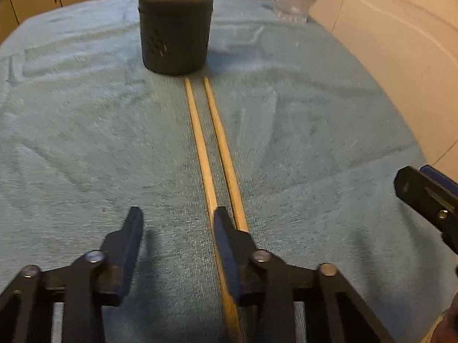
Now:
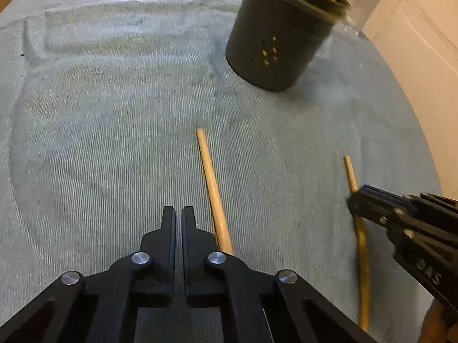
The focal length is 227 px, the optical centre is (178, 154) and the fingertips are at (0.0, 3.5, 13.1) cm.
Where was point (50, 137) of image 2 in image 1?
[18, 126]
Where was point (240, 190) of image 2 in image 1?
[132, 144]
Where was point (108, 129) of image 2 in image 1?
[50, 116]
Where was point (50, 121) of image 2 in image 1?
[19, 117]
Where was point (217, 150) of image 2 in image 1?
[118, 118]
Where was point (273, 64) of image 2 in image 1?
[166, 54]
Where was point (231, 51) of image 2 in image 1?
[142, 53]
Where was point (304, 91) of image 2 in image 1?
[214, 70]
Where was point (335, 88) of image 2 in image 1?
[253, 63]
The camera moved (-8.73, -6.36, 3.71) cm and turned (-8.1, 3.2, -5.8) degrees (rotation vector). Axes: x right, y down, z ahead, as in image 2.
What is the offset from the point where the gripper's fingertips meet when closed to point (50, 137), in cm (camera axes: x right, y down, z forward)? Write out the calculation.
Match in image 1: (18, 126)
Lens distortion: too large to triangulate
Depth ≈ 14.3 cm
Right of the camera ≈ -9.1 cm
Down from the camera ≈ -1.2 cm
Offset = (right, down, depth) − fingertips = (-9.1, -1.2, 14.3) − (0.0, 3.5, 13.1) = (-9.1, -4.7, 1.2) cm
Between the fingers? no
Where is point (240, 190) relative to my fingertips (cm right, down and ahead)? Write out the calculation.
Match in image 1: (132, 144)
Lens distortion: small
With the camera's turn undone = (132, 144) rotated by (8.1, -3.2, 5.8) degrees = (121, 106)
Disparity in x = 121 − 240 = -119 px
Pixels from centre = 121 − 178 = -57 px
Depth = (focal length × move right − pixels from centre × move ahead) ÷ disparity = (227 × (-8.73) − (-57) × 3.71) ÷ (-119) = (-1981.71 − (-211.47)) ÷ (-119) = -1770.24 ÷ (-119) = 14.9 cm
Right of the camera ≈ 4.2 cm
Down from the camera ≈ 2.5 cm
Offset = (right, down, depth) − fingertips = (4.2, 2.5, 14.9) − (0.0, 3.5, 13.1) = (4.2, -1.0, 1.8) cm
Between the fingers? no
